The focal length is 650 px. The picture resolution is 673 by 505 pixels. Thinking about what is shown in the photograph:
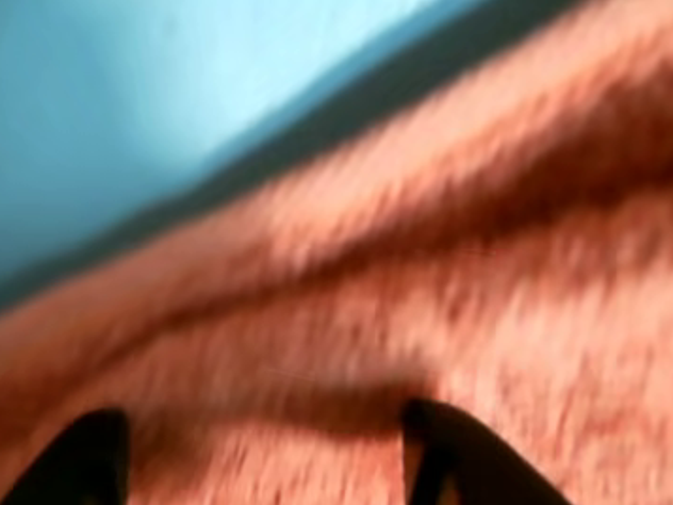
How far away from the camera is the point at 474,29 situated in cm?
6.6

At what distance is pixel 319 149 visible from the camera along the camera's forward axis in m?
0.071

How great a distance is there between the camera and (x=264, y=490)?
9.9 centimetres

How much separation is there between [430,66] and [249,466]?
0.061 metres

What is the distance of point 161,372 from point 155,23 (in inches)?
1.75

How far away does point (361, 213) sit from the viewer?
0.075 m

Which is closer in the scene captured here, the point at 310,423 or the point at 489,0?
the point at 489,0

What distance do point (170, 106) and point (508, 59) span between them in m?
0.033

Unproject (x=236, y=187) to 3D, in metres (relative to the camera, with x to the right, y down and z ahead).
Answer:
(-0.011, -0.007, 0.071)

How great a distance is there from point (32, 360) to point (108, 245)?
0.021 m

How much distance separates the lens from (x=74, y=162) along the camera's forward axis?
0.067m

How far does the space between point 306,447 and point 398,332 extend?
24 mm

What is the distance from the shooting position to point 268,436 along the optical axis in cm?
9.2

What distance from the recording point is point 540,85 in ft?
0.230

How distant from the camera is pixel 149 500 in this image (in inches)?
3.83

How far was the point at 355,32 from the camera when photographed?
0.065 metres

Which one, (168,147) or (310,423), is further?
(310,423)

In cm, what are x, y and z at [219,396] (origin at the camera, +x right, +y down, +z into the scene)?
(-1.6, 2.0, 8.7)

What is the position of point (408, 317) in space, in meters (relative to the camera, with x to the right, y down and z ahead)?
(0.008, 0.008, 0.083)

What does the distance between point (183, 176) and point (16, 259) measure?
0.076ft
